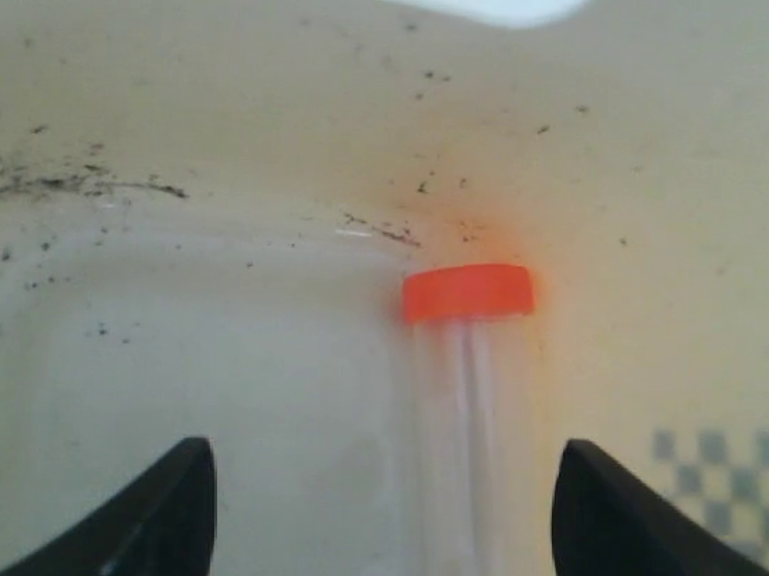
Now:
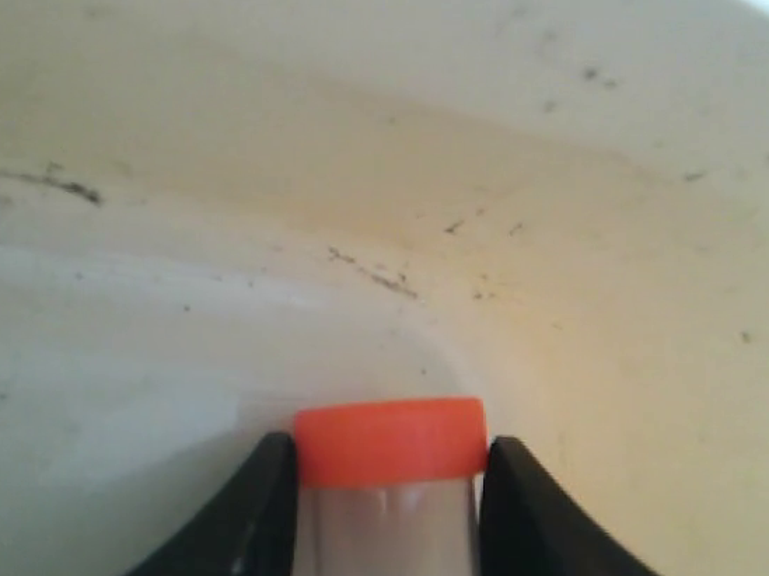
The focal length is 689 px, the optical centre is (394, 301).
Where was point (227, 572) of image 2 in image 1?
on the gripper
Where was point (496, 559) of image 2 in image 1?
on the gripper
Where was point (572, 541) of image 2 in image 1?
on the gripper
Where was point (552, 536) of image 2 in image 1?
on the gripper
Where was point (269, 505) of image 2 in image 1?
on the gripper
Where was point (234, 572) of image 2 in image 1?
on the gripper
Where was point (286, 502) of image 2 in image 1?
on the gripper
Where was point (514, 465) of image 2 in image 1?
on the gripper
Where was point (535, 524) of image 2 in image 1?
on the gripper
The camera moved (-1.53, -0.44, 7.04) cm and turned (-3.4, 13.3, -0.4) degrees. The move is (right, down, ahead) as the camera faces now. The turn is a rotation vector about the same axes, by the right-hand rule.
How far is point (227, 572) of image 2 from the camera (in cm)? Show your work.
Match in image 1: it moves with the camera, so can't triangulate
Estimated depth ≈ 7.7 cm
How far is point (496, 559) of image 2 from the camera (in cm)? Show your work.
Match in image 1: it moves with the camera, so can't triangulate
Estimated depth ≈ 11.1 cm
